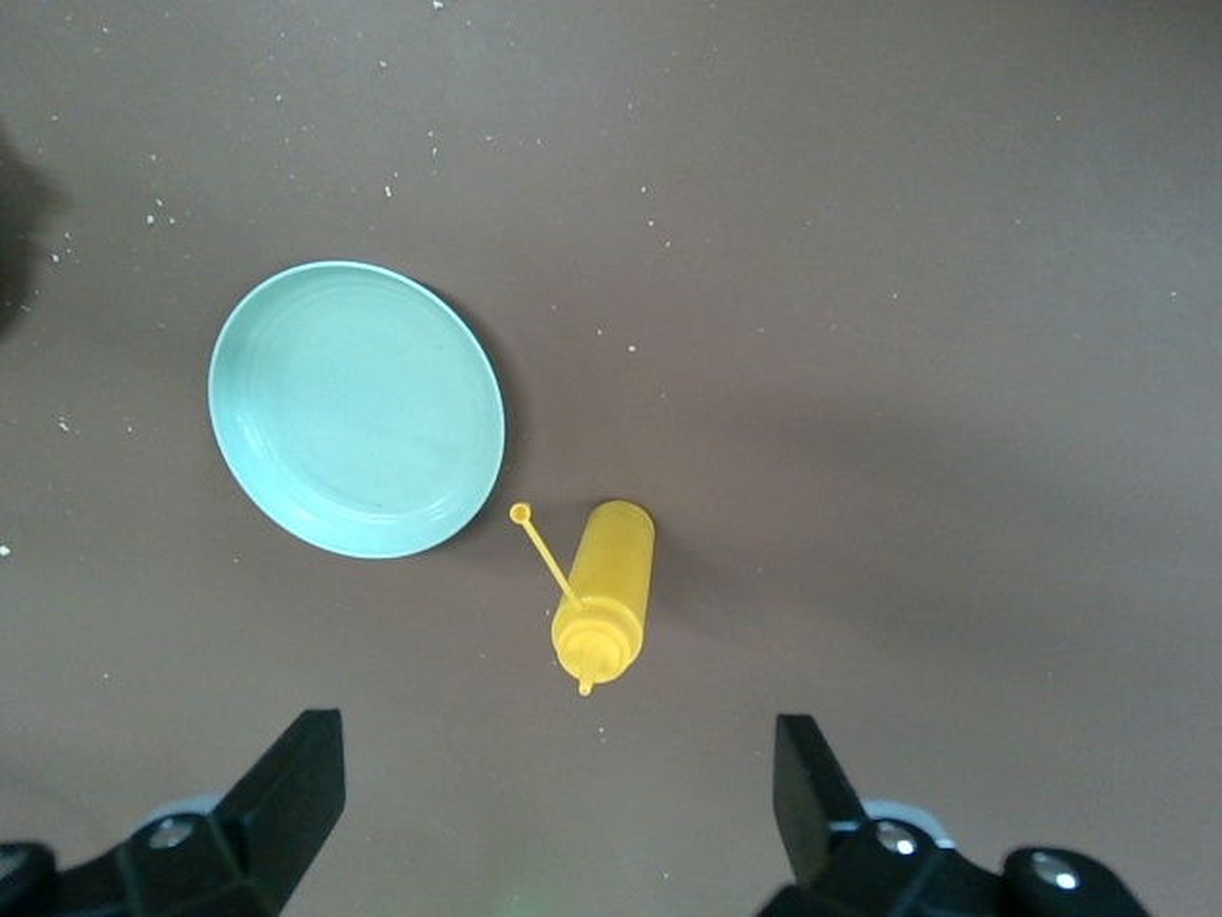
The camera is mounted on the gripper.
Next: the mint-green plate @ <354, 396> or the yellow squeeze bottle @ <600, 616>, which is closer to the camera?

The yellow squeeze bottle

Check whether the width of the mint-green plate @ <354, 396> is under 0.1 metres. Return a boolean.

False

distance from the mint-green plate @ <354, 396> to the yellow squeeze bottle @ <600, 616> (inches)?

9.6 inches

